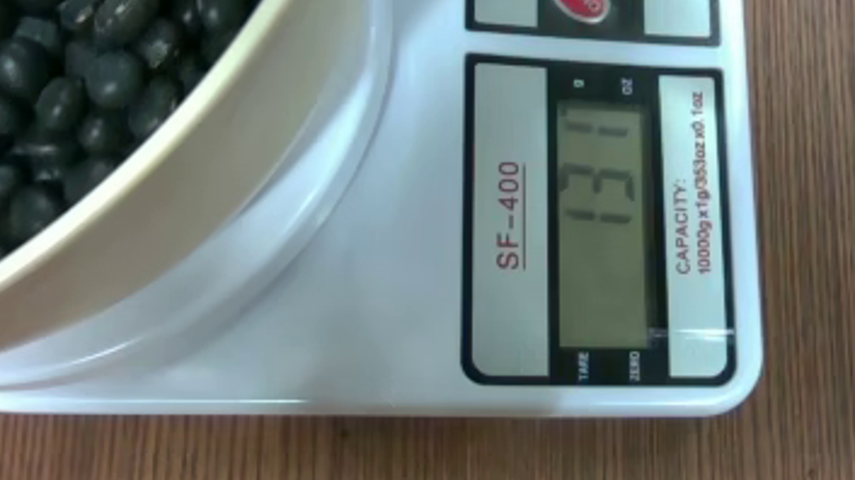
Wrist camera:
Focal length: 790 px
I need the width of the display.
Answer: 0.018 meters
For this image, determine the depth of the round glossy white bowl.
Answer: 0.084 meters
length the display please
Answer: 0.051 meters
distance from the round glossy white bowl at (190, 195) to the display at (599, 132)?
Answer: 0.098 meters
